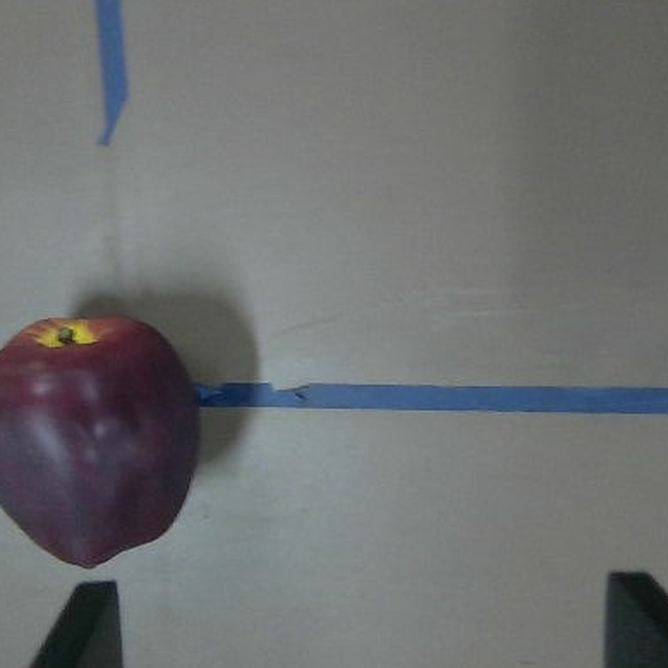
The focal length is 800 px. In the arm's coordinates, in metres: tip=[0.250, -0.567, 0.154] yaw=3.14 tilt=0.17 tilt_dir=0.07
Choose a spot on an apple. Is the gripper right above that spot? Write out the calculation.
Apple: pixel (83, 406)
Where the gripper would land: (395, 410)
Error right in the picture ≈ -0.098 m
Error up in the picture ≈ 0.015 m
Picture right, in the arm's axes = (cos(yaw), sin(yaw)) = (cos(3.14), sin(3.14)) = (-1.000, 0.002)
Picture up, in the arm's axes = (-sin(yaw), cos(yaw)) = (-0.002, -1.000)
Move = error right · picture right + error up · picture up = -0.098 · (-1.000, 0.002) + 0.015 · (-0.002, -1.000) = (0.098, -0.015) m
New position = tip + move = (0.250, -0.567) + (0.098, -0.015) = (0.348, -0.582) m
Length of the move = √(0.098² + (-0.015)²) = 0.099 m
Lined up (within 0.02 m)? 0.099 ≥ 0.02, so no
